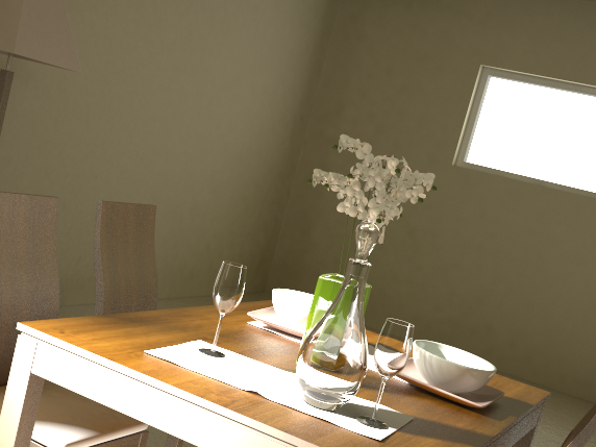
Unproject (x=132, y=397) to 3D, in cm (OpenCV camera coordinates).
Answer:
(-36, 38, 196)

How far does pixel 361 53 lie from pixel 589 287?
276 centimetres

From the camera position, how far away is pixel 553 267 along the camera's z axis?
24.7ft

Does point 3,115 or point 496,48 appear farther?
point 496,48

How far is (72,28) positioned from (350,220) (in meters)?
3.61

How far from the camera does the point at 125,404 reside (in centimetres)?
197

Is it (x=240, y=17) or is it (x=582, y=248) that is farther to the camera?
(x=582, y=248)

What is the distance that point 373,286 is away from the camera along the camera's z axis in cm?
812

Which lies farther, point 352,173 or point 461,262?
point 461,262

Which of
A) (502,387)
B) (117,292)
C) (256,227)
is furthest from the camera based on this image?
(256,227)

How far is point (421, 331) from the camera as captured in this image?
792 cm

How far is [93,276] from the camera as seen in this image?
6050mm

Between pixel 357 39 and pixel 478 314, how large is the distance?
2.60 m

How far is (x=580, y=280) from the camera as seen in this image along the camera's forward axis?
7431mm

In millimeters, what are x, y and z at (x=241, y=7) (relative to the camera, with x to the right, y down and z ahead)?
(-421, -1575, 6860)

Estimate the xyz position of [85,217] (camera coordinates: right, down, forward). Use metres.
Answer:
(-1.35, -0.04, 5.81)

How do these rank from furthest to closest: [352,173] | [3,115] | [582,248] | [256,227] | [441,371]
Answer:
[256,227]
[582,248]
[3,115]
[441,371]
[352,173]

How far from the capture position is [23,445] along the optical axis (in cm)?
212

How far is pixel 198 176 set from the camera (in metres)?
6.93

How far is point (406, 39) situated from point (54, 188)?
12.4ft

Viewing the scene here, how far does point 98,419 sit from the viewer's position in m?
2.50

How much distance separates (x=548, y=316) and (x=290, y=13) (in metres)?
3.19

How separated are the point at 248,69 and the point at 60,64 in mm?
2904
